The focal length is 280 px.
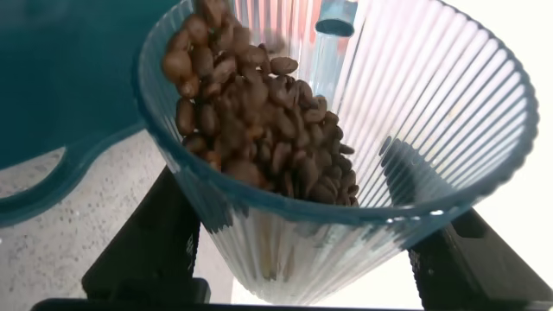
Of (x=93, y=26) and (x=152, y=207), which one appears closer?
(x=152, y=207)

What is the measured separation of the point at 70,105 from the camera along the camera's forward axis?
0.122 meters

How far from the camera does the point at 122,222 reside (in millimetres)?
259

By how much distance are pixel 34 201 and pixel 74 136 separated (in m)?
0.028

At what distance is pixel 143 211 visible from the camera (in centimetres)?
8.2

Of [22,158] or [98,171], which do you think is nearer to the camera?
[22,158]

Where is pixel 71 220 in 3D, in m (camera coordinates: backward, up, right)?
(-0.208, -0.047, -0.152)

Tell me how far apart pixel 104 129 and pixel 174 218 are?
0.215ft

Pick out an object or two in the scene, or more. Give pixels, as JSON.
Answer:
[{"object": "cup", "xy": [346, 147]}, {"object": "coffee beans", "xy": [259, 112]}]

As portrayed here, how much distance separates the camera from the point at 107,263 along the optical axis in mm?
68

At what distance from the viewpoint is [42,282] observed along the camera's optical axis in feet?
0.675

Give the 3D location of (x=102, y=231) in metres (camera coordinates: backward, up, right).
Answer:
(-0.240, -0.062, -0.148)

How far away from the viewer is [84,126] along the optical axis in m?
0.116

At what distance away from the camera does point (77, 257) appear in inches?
8.92

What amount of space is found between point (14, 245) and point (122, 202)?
8.0cm

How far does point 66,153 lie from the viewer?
4.22 inches

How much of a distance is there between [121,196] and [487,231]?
25.7 cm

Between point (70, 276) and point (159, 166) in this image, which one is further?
point (159, 166)
